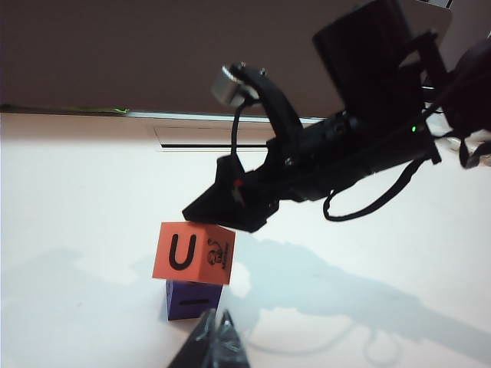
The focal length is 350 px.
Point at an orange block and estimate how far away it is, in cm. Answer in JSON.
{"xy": [195, 252], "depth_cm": 32.1}
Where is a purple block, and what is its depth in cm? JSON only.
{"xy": [188, 298], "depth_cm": 35.8}
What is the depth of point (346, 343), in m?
0.392
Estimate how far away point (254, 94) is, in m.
0.293
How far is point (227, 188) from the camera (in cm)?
28.0
